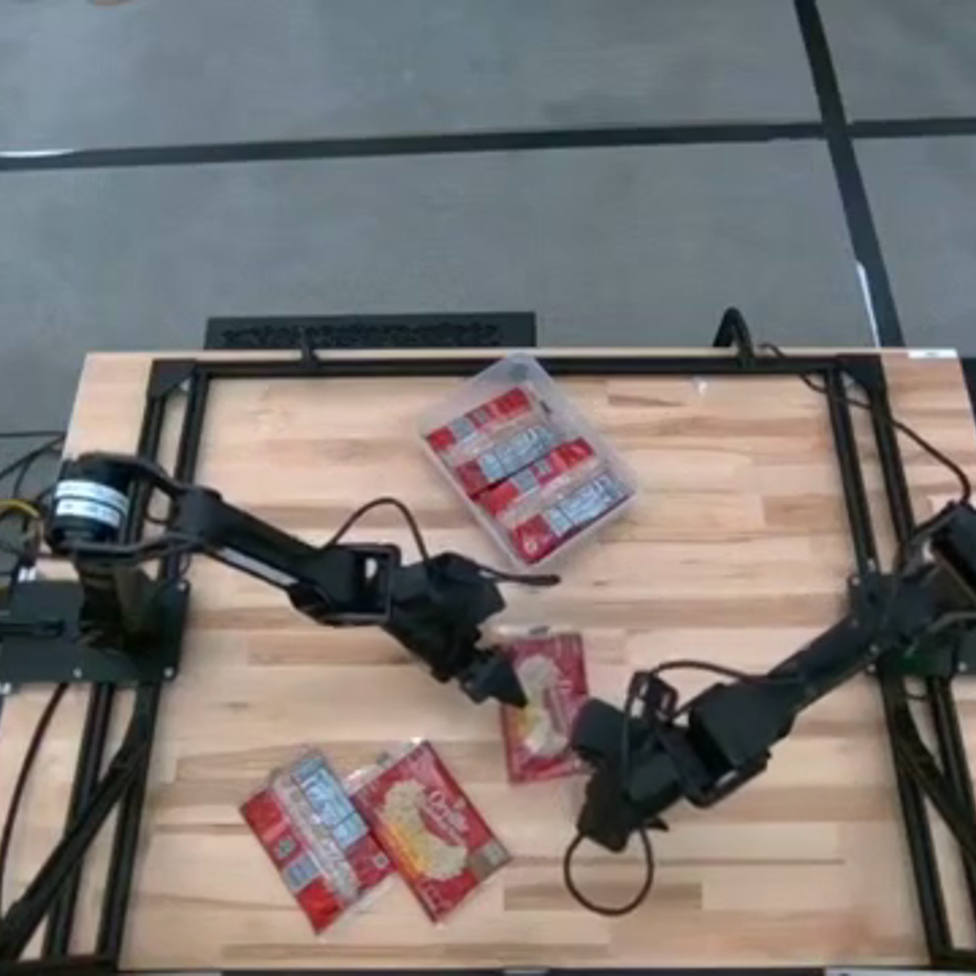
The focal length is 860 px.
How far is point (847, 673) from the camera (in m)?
0.677
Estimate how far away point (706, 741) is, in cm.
74.7
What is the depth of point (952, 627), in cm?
66.7
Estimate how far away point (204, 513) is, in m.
0.712
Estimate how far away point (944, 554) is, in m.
0.683
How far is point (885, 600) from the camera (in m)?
0.656
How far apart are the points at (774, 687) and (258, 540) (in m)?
0.455
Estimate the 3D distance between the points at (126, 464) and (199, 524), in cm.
7.9
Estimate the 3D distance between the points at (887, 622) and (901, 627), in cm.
1.1
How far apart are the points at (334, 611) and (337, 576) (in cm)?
3.4
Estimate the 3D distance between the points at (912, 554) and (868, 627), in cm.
6.7
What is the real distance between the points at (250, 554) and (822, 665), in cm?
48.3
